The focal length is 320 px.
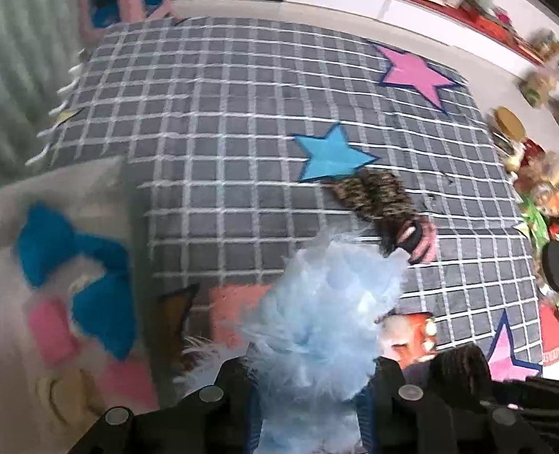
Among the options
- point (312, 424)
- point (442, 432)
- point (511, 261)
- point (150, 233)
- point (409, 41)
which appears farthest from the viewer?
point (409, 41)

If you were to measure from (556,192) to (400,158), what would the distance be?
61.5 cm

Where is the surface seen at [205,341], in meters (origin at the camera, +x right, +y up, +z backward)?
(-0.082, -0.121, -0.317)

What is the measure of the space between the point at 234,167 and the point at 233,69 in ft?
0.65

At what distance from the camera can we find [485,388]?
0.15 meters

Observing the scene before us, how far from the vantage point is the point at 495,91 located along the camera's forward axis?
159.2cm

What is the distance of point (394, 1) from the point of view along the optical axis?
134.8cm

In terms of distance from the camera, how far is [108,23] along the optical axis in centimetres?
106.3

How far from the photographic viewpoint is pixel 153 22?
49.4 centimetres

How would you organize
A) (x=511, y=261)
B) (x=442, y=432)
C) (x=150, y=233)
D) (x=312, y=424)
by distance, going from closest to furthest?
1. (x=442, y=432)
2. (x=312, y=424)
3. (x=150, y=233)
4. (x=511, y=261)

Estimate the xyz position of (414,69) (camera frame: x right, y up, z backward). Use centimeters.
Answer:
(27.3, 34.0, -56.5)

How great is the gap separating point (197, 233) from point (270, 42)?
15.18 inches

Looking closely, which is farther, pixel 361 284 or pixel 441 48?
pixel 441 48

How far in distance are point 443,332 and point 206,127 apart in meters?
0.43

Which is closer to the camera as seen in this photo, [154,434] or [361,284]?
[154,434]

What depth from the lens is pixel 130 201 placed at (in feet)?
0.89

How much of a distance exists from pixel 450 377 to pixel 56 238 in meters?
0.39

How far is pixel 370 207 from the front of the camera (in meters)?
0.39

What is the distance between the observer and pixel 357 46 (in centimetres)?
54.9

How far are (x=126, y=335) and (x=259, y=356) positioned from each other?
21.6cm

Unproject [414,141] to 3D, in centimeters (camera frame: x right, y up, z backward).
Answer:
(22.1, 14.8, -48.2)

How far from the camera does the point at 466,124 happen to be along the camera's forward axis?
524 millimetres

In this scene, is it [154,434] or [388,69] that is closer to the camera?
[154,434]
